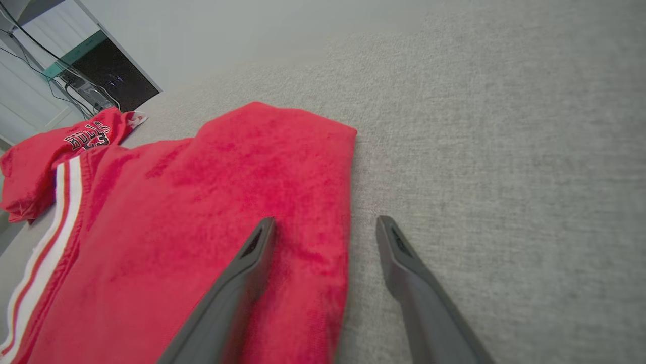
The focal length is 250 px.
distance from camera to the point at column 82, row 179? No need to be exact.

The point at column 82, row 179 is at a depth of 16 centimetres.

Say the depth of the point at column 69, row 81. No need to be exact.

The distance between the lens and the point at column 69, row 81 is 130 centimetres.

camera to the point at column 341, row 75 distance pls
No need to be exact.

The distance from the camera to the point at column 341, row 75 is 19 centimetres.

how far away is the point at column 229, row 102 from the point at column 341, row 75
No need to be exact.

Between the point at column 341, row 75 and the point at column 229, row 102, the distance is 12 centimetres.

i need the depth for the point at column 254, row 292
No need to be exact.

The distance from the camera to the point at column 254, row 292 is 8 centimetres.

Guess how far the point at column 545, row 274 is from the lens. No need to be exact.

The point at column 545, row 274 sits 7 centimetres from the camera.

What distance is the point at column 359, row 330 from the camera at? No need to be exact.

As far as I can tell, the point at column 359, row 330 is 8 centimetres from the camera.

